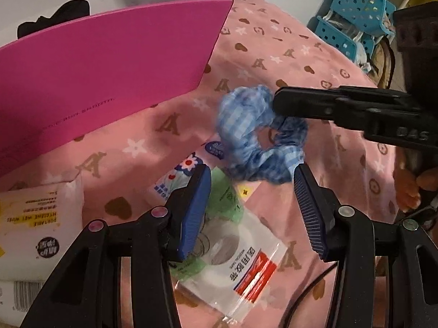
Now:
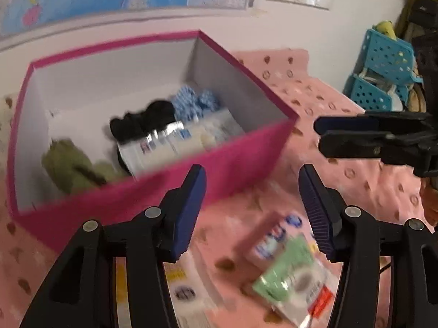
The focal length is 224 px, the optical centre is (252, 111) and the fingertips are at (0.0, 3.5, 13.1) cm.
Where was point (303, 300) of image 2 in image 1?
[226, 275]
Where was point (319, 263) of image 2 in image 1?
[252, 217]
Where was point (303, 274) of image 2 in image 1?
[227, 235]
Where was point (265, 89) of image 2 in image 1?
out of view
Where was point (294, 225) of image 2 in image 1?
[215, 156]
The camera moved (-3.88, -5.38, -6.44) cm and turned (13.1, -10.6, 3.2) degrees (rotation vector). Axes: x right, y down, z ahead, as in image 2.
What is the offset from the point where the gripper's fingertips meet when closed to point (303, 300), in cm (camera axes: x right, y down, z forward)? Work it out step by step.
Match in image 1: (226, 275)
Lens distortion: too large to triangulate
Estimated depth ≈ 14.7 cm
Right of the camera ≈ 4.7 cm
Down from the camera ≈ 17.5 cm
Offset = (right, down, depth) − fingertips = (4.7, 17.5, 14.7) − (0.0, 3.5, 13.1) = (4.7, 14.0, 1.6) cm
Would the fingertips close on that exact spot? no
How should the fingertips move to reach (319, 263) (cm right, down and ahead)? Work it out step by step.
Match in image 1: (252, 217)
Lens distortion: too large to triangulate
Estimated depth ≈ 18.1 cm
Right of the camera ≈ 6.8 cm
Down from the camera ≈ 15.4 cm
Offset = (right, down, depth) − fingertips = (6.8, 15.4, 18.1) − (0.0, 3.5, 13.1) = (6.8, 11.9, 5.0) cm
Would the fingertips close on that exact spot? no
